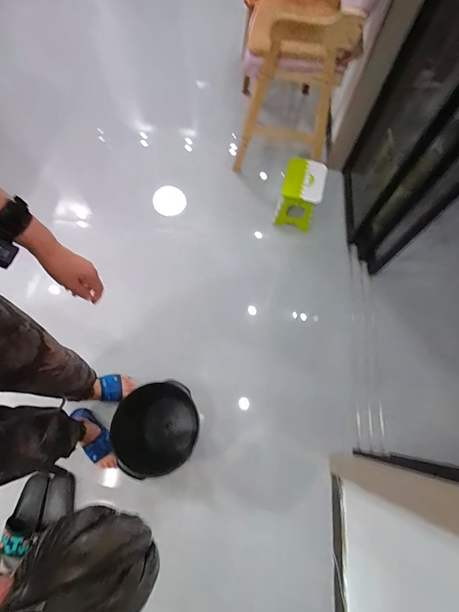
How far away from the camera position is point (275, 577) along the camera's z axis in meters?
0.81

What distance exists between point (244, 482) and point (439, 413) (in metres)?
0.69

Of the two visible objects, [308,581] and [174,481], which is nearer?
[308,581]

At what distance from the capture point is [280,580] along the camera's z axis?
31.80 inches

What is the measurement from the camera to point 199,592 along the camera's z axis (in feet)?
2.72

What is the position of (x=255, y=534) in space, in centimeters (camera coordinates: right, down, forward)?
(8.0, 71.1, 88.6)

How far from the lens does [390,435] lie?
100.0 centimetres

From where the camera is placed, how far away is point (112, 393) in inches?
41.91

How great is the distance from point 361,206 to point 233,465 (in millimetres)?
1116

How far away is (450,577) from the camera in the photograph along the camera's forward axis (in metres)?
0.74

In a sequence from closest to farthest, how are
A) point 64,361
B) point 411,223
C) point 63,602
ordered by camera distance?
point 63,602, point 64,361, point 411,223

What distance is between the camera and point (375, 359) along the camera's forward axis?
3.840 ft

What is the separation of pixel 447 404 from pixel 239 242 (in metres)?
1.50

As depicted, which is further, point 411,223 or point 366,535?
point 411,223

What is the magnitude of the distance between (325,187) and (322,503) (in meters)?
1.18

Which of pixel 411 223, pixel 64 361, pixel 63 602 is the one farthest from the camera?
pixel 411 223

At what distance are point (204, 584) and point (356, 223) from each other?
1396 mm

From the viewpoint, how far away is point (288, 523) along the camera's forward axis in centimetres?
87.7

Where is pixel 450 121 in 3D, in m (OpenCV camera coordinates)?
(0.631, -0.526, 0.813)

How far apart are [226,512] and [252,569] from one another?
16.1cm

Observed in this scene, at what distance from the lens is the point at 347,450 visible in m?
0.97

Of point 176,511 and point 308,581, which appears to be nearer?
point 308,581

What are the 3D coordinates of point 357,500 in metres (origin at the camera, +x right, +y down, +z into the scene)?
(0.402, 0.610, 0.892)
